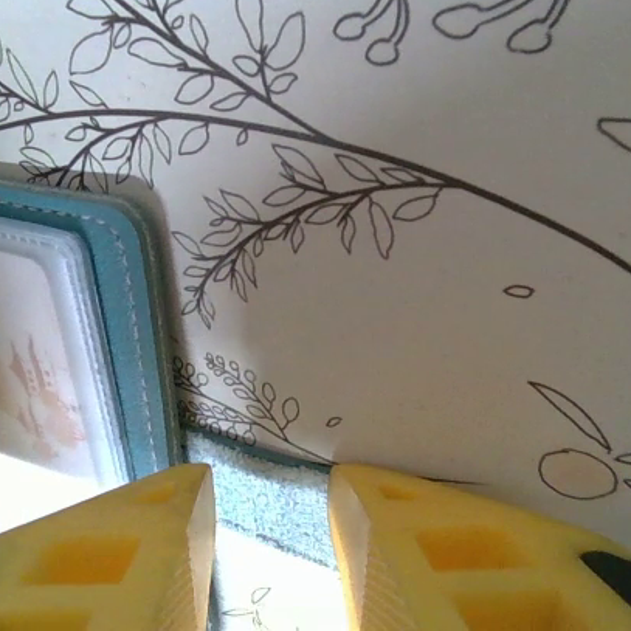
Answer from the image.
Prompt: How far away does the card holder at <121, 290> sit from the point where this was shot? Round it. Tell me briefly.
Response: It's 9 cm away.

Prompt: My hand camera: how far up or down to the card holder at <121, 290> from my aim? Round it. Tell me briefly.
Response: It's 3 cm up.

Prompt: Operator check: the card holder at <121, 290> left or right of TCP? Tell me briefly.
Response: The answer is left.

